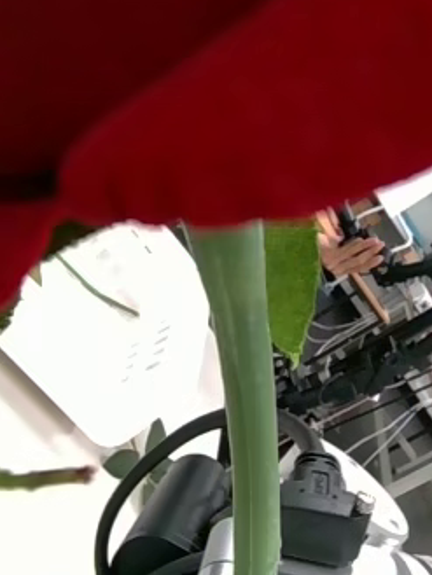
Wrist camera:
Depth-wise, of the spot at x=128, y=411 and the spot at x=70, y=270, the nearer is the spot at x=128, y=411.
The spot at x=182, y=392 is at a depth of 648mm.
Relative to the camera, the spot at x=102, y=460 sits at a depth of 671mm.
